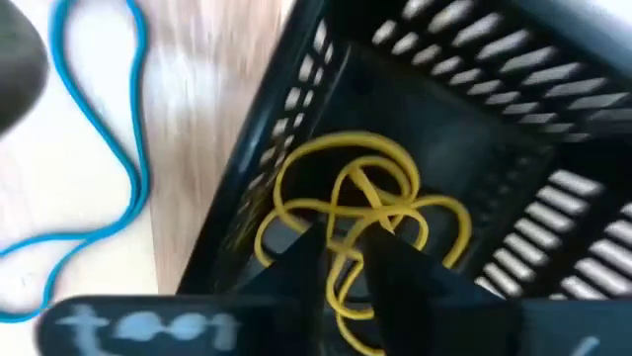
Query: Is the bin at column 513, row 129 within a radius of 10 cm around the gripper fingertips?
Result: yes
